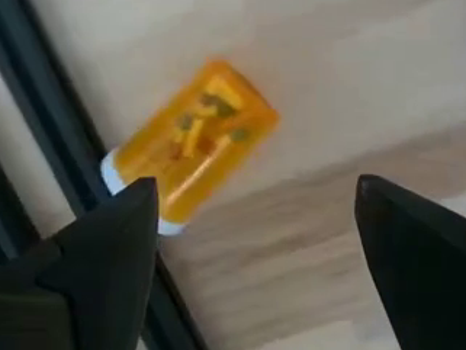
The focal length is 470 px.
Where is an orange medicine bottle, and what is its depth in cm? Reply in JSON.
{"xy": [203, 132], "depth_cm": 20.7}
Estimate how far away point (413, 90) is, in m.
0.212
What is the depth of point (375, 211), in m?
0.095
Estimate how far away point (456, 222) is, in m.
0.079
